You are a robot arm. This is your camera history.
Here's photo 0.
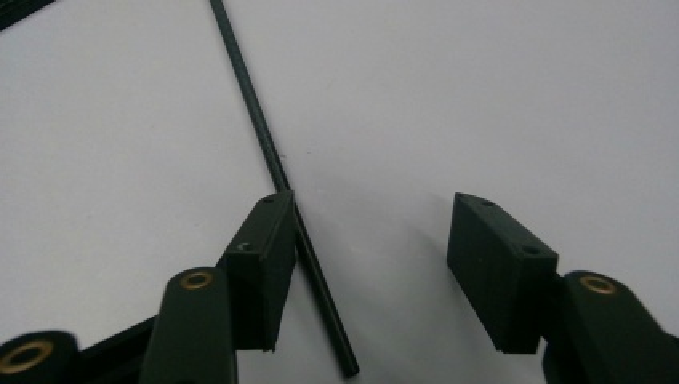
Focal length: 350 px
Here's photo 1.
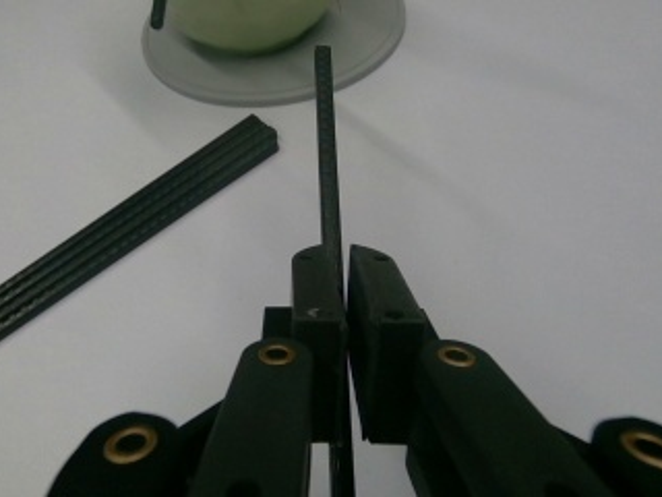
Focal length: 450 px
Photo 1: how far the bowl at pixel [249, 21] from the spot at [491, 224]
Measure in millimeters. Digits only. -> 147
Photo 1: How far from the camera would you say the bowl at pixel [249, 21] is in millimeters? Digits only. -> 214
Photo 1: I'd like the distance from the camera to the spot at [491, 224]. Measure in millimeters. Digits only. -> 189
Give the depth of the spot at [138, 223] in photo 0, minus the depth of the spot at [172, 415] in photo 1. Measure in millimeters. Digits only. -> -30
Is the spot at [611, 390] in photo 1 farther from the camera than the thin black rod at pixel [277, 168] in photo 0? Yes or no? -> Yes
